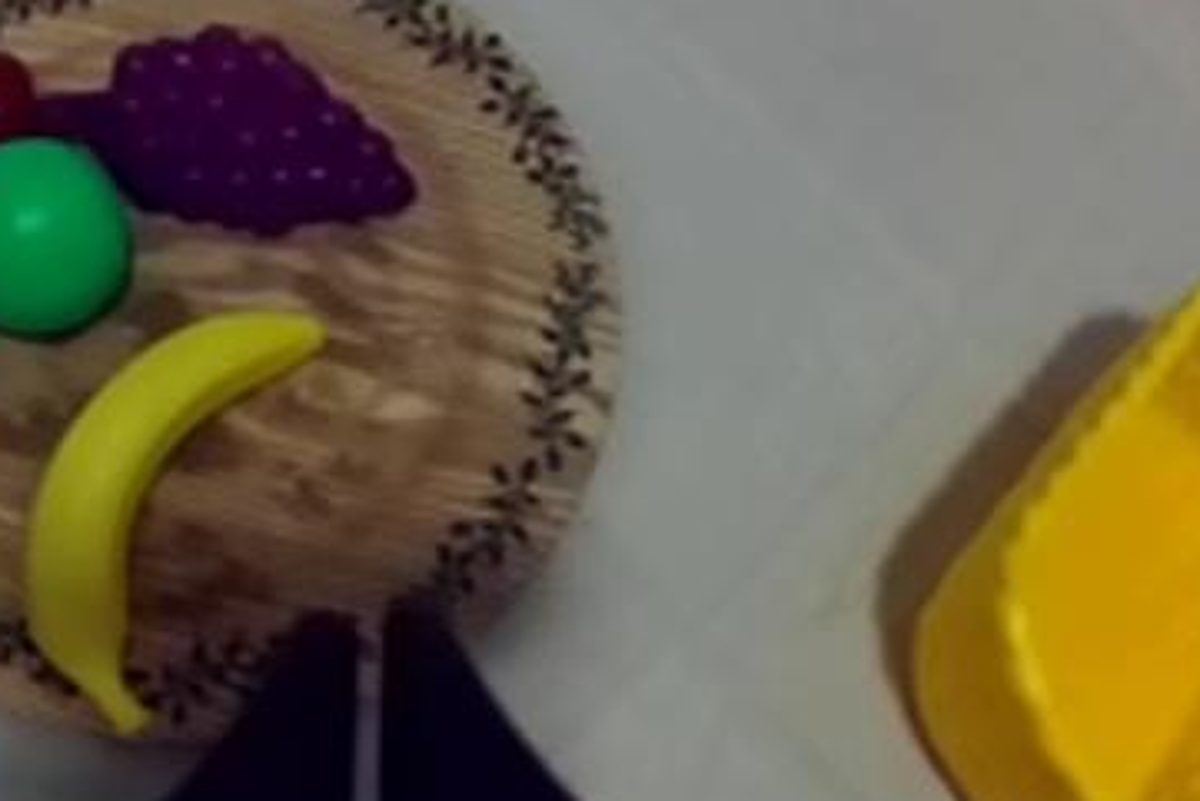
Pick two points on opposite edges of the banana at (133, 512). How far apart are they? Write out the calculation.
Physical size ~ 12.4 cm
Endpoints: (60, 669), (226, 314)
Size in the image = sqrt((226 - 60)**2 + (669 - 314)**2) = 392 px
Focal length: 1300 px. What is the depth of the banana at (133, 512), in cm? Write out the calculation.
Distance = focal length * physical size / size in the image = 1300 * 12.4 / 392 = 41.1 cm
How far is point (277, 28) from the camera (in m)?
0.469
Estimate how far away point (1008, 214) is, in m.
0.499
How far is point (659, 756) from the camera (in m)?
0.424
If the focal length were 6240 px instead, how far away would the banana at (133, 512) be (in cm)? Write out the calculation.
Distance = focal length * physical size / size in the image = 6240 * 12.4 / 392 = 197.4 cm
